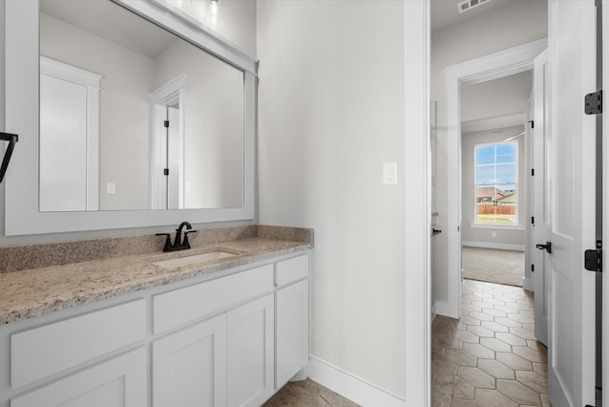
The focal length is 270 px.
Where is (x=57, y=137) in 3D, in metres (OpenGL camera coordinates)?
(-1.13, 0.30, -1.25)

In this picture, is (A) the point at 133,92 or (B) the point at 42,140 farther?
(A) the point at 133,92

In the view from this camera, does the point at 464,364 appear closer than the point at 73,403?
No

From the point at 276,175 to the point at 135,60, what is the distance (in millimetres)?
1102

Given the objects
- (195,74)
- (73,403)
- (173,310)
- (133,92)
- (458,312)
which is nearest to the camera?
(73,403)

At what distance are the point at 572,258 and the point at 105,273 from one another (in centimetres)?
205

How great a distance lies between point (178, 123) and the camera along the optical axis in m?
1.76

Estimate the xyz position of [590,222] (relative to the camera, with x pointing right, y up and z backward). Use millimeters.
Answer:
(1194, -78, -1140)

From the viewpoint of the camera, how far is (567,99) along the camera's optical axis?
4.41 ft

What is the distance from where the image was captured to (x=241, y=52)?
80.8 inches

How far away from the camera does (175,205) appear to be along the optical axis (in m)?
1.71

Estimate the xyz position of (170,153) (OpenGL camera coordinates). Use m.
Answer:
(-0.84, 0.31, -1.72)

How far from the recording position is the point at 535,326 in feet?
7.61

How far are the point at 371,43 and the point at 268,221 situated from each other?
1397mm

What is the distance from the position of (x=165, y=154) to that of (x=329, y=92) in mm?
1119

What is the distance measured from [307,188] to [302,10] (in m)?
1.27

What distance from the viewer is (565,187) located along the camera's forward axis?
4.52ft

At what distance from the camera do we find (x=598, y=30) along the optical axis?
1193mm

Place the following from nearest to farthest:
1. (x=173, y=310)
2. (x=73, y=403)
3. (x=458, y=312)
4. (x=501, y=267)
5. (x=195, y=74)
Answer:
(x=73, y=403)
(x=173, y=310)
(x=195, y=74)
(x=458, y=312)
(x=501, y=267)

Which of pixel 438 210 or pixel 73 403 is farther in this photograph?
pixel 438 210

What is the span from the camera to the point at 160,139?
1.66 meters

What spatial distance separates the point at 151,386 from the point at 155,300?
317 millimetres

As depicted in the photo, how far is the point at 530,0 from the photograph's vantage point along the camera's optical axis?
2.53m
